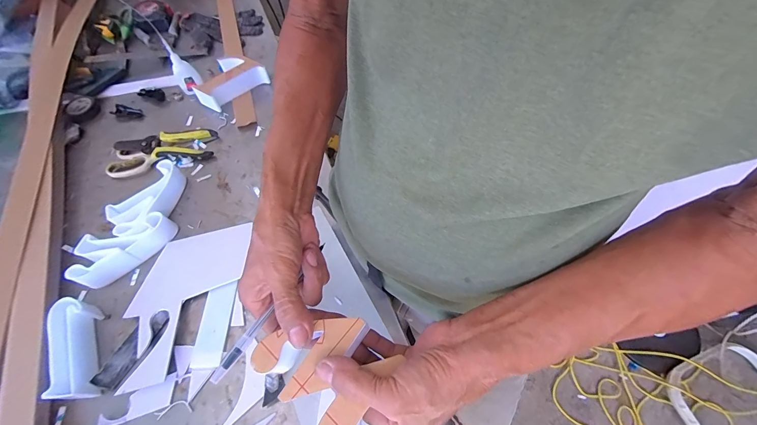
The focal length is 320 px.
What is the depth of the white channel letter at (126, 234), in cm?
49.9
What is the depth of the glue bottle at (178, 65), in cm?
62.9
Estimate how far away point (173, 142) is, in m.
0.580
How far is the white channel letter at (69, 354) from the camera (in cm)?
41.0
